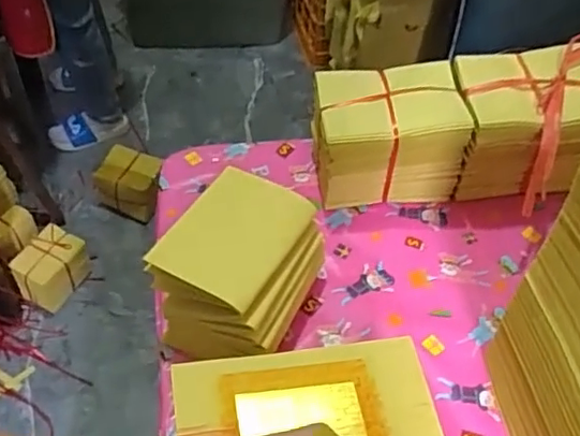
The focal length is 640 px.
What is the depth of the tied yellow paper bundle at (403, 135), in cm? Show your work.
Edge pixels: (313, 130), (473, 130)
Physical span ≈ 19.9 cm
Span in pixels = 473 − 313 = 160 px
Depth = focal length × physical span / span in pixels = 640 × 19.9 / 160 = 79.6 cm
